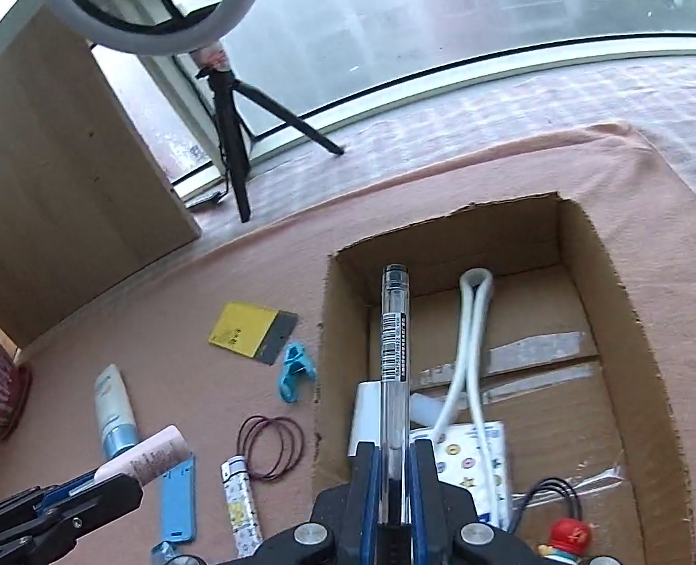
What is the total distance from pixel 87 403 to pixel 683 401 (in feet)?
1.900

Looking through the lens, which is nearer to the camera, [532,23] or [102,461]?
[102,461]

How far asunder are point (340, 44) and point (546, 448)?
20.98 inches

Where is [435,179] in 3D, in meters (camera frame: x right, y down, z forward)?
(0.084, -0.103, 0.393)

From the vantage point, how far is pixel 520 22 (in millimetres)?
462

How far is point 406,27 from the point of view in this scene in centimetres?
48.2

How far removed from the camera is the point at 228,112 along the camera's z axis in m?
0.433

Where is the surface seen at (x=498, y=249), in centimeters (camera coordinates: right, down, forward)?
(10.1, -2.4, 26.8)

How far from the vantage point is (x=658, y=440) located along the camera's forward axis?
0.449 feet

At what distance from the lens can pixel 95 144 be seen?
434 mm

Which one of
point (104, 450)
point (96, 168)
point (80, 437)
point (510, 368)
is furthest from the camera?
point (96, 168)

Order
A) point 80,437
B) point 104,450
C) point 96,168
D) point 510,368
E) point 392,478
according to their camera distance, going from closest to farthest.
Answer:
point 392,478 < point 510,368 < point 104,450 < point 80,437 < point 96,168

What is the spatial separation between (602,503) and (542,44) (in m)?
0.583

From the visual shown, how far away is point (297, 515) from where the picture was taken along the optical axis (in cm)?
23.7

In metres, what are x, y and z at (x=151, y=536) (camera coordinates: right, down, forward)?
(-0.172, 0.202, 0.269)

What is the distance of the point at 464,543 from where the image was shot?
6.3 cm

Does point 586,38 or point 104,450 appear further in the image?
point 586,38

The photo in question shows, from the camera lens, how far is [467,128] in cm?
44.0

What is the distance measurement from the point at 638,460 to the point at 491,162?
0.997 ft

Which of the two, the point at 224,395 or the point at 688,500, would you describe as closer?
the point at 688,500

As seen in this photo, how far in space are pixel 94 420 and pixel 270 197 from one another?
34.3 cm

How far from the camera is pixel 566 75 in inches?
17.83

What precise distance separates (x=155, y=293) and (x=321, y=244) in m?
0.237
